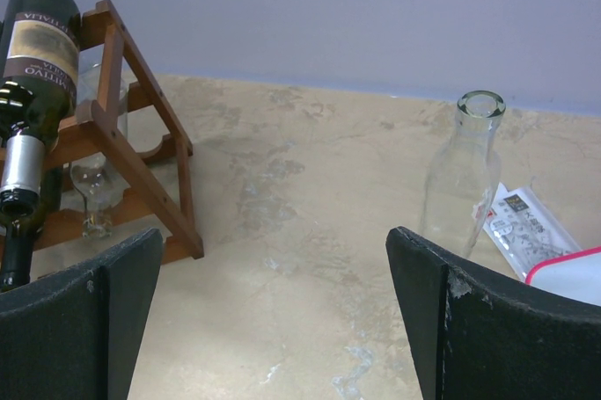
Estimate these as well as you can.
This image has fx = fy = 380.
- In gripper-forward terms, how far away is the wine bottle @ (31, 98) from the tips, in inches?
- About 7.9in.
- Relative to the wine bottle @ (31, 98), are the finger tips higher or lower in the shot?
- Lower.
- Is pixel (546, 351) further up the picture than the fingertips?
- No.
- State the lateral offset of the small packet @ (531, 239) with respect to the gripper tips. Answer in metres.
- 0.300m to the right.
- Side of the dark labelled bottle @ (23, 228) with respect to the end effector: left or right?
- Left.
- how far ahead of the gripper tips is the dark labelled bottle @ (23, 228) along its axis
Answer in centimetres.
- About 15.5cm.
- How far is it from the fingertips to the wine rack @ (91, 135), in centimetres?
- About 26.3cm.
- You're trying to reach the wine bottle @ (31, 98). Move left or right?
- Left.
